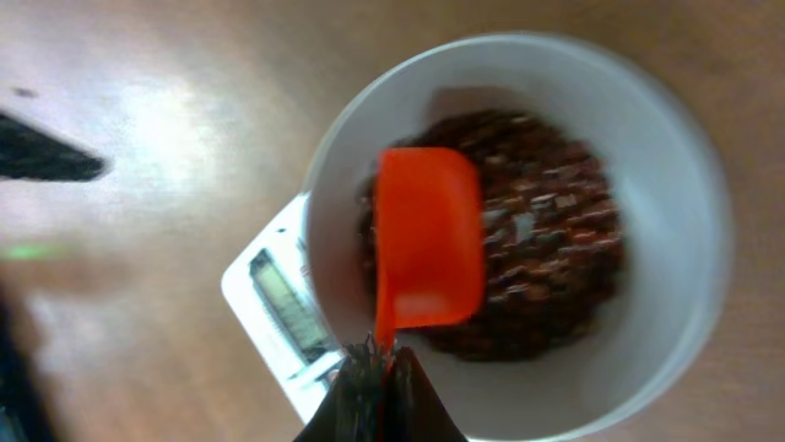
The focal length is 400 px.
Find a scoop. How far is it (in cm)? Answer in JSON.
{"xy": [429, 201], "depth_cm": 12.4}
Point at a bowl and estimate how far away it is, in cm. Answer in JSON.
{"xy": [552, 398], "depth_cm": 12.1}
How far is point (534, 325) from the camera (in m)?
0.144
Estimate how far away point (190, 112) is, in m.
0.266
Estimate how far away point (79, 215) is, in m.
0.302
